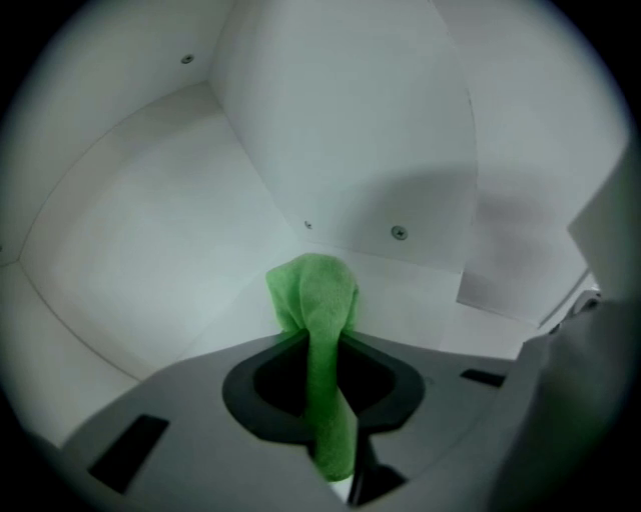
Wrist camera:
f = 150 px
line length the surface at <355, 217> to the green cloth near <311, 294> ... 87 mm
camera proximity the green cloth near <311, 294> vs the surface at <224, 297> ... The green cloth near <311, 294>
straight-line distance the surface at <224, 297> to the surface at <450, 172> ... 285 mm
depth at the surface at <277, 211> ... 234 mm
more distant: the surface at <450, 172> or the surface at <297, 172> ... The surface at <297, 172>
